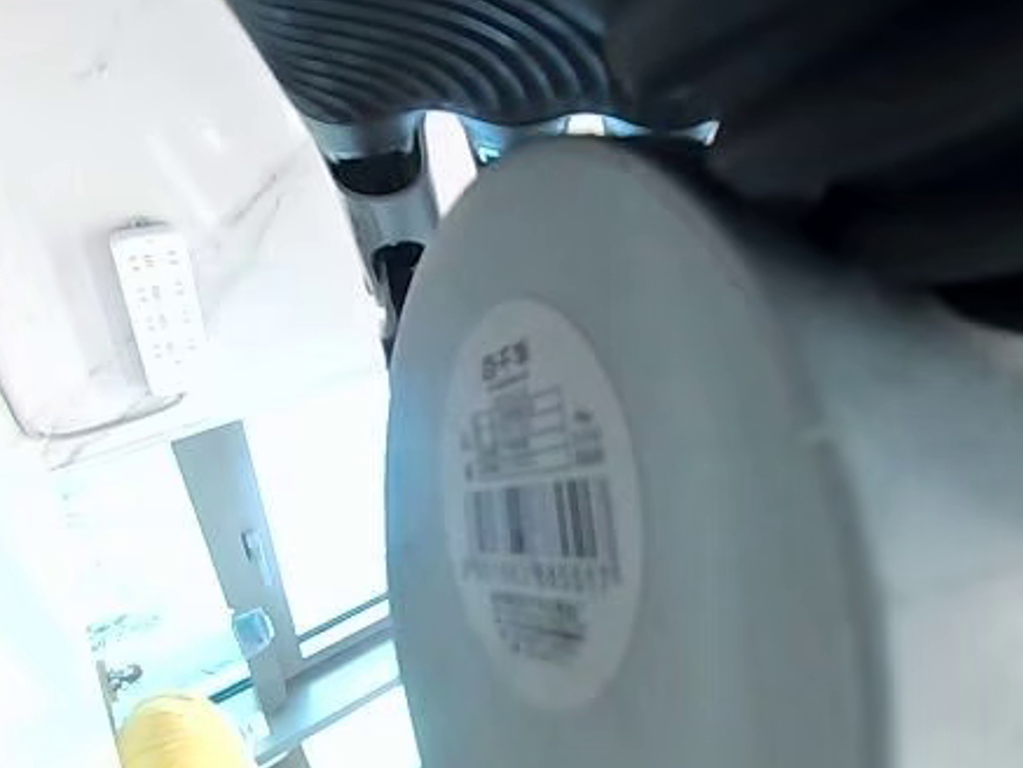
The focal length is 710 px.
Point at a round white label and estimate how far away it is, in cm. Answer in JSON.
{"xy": [539, 462], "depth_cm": 8.0}
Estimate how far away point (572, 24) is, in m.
0.07
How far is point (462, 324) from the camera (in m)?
0.09
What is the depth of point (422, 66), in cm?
8.0
